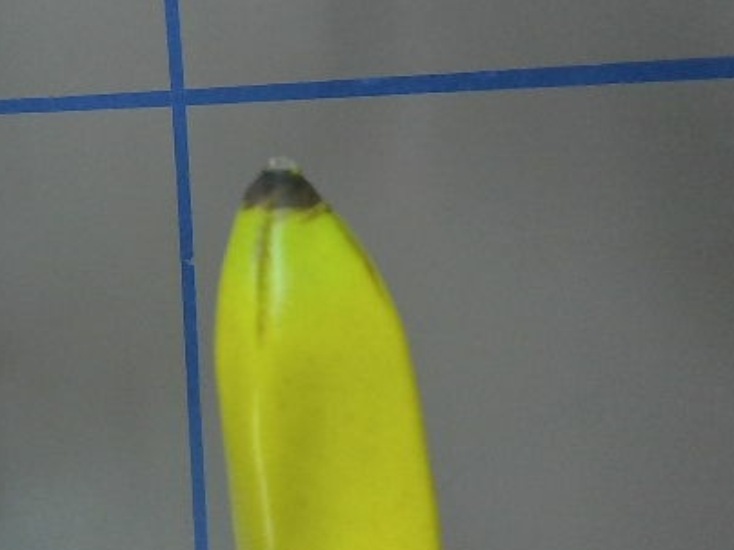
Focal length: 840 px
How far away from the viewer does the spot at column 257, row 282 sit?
~14.0 cm
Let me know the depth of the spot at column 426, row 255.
~46.9 cm
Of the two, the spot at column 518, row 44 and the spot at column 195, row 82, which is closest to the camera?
the spot at column 518, row 44
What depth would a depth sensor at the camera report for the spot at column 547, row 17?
~42.3 cm
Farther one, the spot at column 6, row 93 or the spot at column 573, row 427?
the spot at column 6, row 93
